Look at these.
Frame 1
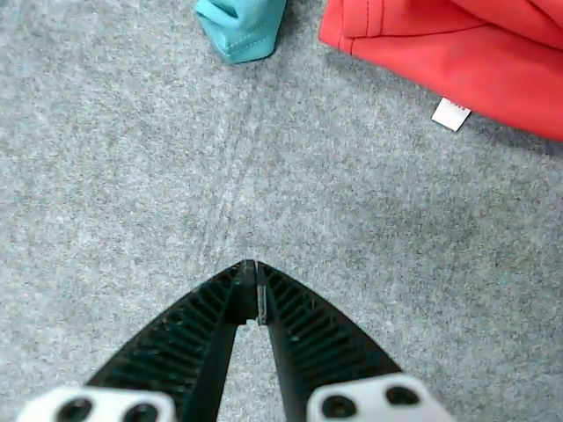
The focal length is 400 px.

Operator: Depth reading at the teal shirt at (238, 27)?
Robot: 7.1 in
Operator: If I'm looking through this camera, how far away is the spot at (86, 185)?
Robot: 8.6 in
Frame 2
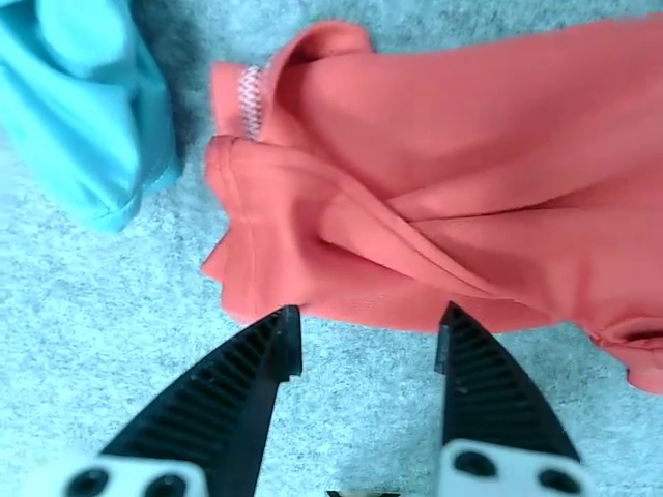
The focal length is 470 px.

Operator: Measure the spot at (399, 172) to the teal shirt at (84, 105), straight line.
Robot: 3.9 in
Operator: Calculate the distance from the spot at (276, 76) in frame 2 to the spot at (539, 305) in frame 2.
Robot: 5.1 in
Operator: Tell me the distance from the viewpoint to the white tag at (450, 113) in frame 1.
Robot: 8.0 in
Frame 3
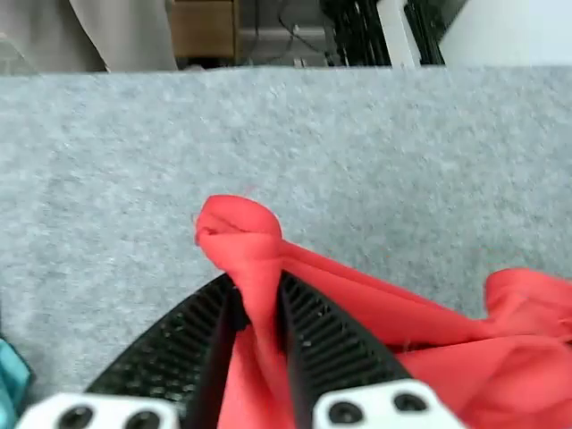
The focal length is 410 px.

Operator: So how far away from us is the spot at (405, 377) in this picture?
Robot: 3.3 in
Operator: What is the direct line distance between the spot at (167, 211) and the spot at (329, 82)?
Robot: 7.7 in
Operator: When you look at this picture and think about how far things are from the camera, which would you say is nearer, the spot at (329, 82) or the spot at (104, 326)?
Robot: the spot at (104, 326)
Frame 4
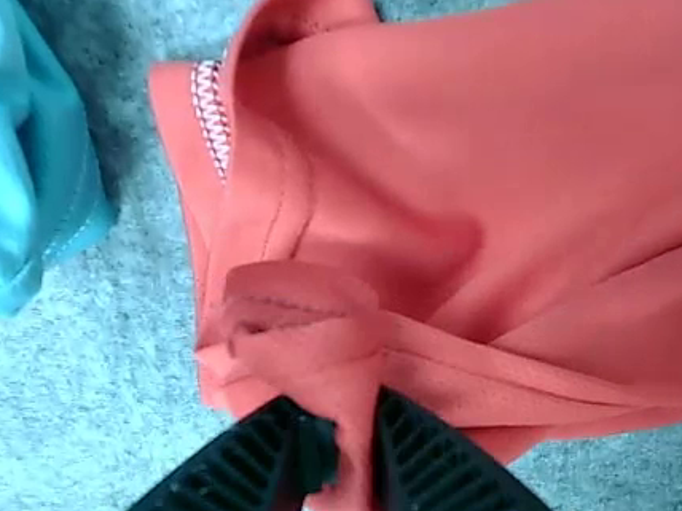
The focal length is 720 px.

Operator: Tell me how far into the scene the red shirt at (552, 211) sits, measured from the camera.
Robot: 6.4 in
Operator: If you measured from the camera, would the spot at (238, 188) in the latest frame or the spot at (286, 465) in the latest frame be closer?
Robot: the spot at (286, 465) in the latest frame
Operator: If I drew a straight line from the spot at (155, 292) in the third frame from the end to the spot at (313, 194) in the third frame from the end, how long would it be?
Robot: 3.5 in
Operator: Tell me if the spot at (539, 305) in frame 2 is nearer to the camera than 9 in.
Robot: yes
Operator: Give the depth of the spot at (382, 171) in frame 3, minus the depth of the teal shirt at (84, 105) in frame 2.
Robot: 9.3 in
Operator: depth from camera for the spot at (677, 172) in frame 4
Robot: 6.2 in
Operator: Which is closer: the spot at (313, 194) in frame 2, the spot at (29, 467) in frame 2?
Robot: the spot at (313, 194) in frame 2
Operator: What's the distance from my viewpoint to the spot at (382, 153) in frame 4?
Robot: 6.2 in
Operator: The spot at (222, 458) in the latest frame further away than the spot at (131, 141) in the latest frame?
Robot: no
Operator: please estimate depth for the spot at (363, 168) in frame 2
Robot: 6.4 in
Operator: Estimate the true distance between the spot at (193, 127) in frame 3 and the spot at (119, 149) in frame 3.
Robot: 2.6 in
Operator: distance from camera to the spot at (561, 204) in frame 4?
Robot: 6.4 in
